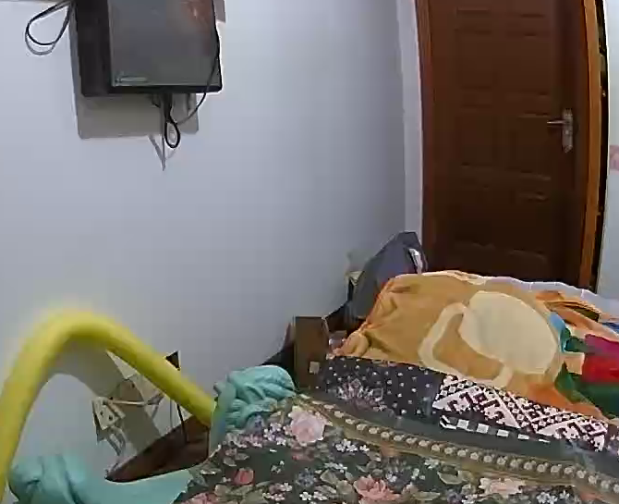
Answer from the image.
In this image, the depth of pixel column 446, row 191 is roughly 306 cm.
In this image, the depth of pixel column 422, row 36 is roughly 290 cm.
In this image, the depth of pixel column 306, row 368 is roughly 194 cm.
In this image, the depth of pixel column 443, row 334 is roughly 88 cm.
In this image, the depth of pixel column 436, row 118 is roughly 300 cm.
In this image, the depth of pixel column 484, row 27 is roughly 275 cm.
